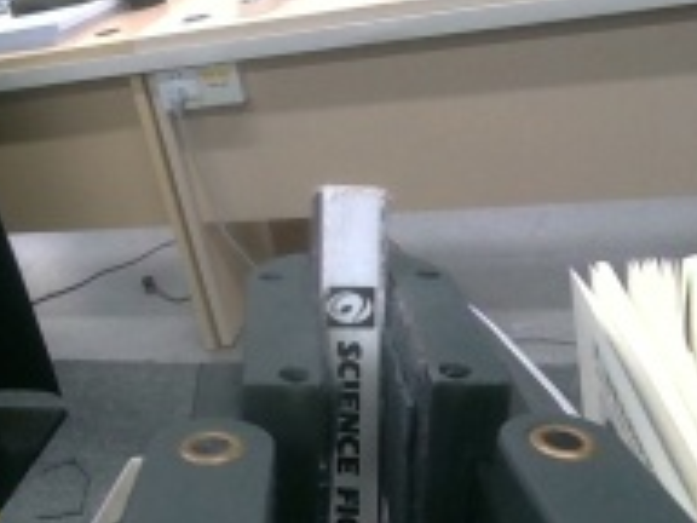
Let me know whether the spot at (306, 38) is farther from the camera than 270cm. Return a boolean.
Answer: false
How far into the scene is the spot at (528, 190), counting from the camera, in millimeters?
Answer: Maybe 1512mm.
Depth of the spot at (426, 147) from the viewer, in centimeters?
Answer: Somewhere near 149.6cm.
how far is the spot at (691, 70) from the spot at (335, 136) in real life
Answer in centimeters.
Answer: Somewhere around 61.1cm.
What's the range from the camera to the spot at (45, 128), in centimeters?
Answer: It's roughly 160.3cm from the lens.
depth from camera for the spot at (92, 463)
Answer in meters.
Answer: About 1.525m from the camera.
